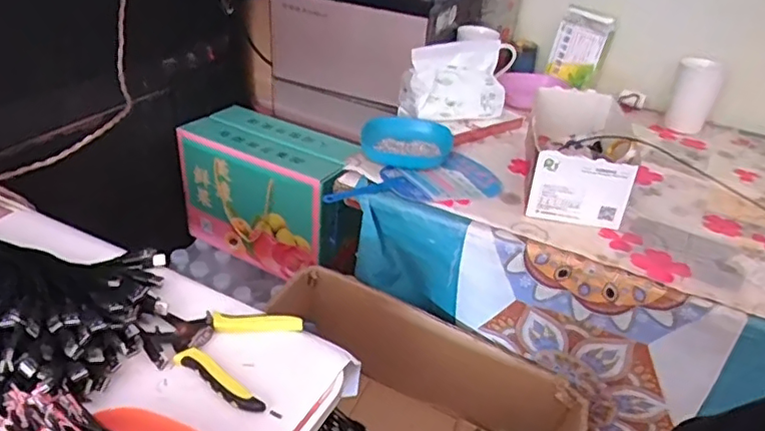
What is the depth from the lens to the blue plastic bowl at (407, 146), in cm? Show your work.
Opposite edges: (360, 136), (453, 148)
True size across the line of sight ≈ 14.6 cm
Size in pixels = sqrt((453 - 360)^2 + (148 - 136)^2) = 94 px
Focal length ≈ 580 px
Depth = focal length * true size / size in pixels = 580 * 14.6 / 94 = 90.1 cm
